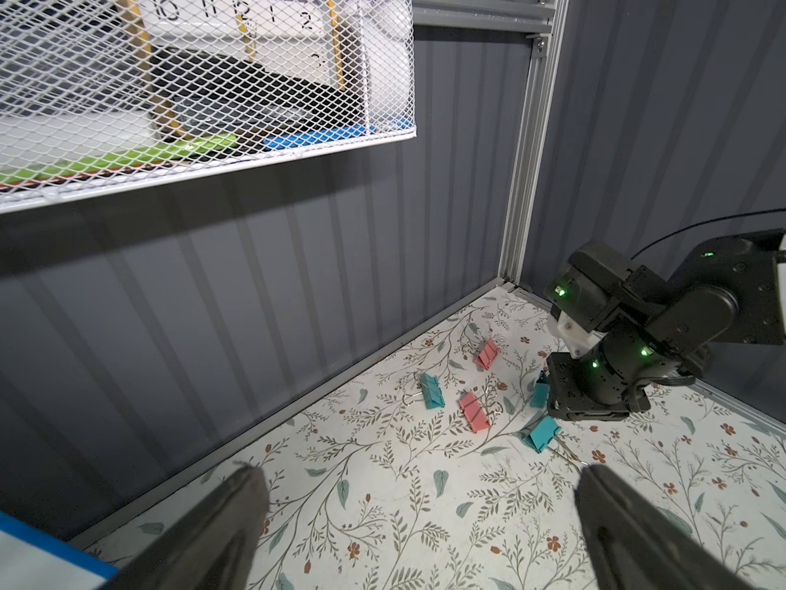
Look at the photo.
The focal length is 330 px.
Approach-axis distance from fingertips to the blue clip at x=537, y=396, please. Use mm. 298 mm
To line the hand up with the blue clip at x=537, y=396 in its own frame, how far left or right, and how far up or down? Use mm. right: 172 mm, down: 247 mm
